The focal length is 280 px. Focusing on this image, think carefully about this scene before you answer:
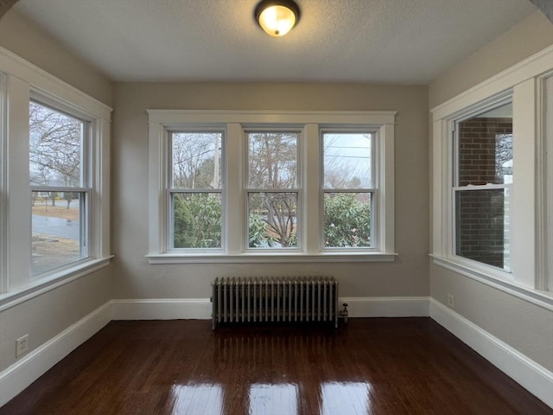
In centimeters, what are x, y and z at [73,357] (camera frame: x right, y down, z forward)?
(-165, 122, 227)

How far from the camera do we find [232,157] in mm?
2930

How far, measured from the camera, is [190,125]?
9.77 feet

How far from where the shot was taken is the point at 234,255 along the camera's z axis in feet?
9.68

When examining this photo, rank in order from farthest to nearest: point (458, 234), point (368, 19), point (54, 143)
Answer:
point (458, 234) > point (54, 143) > point (368, 19)

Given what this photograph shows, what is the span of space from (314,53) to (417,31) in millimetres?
785

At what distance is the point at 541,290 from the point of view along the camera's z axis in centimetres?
186

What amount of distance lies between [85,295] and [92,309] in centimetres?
19

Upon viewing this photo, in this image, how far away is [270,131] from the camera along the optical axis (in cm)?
304

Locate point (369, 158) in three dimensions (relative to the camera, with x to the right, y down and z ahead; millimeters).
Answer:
(1032, -543, 3096)

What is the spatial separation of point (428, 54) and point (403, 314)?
2.55 m

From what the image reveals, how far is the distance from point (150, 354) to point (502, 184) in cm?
317

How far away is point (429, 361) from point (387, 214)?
1.39 m

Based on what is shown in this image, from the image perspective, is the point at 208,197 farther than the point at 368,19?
Yes

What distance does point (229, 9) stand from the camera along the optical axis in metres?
1.83

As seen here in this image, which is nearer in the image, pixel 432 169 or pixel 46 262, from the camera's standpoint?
pixel 46 262

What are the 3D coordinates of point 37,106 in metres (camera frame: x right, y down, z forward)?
(-1.82, -0.77, 2.12)

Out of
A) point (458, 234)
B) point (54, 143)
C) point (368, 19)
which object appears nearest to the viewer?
point (368, 19)

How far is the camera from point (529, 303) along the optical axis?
1.91 metres

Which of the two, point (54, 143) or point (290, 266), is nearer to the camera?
point (54, 143)

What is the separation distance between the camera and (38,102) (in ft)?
6.93

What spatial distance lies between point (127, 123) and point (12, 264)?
1663 mm

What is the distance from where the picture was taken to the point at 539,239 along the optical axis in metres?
1.86
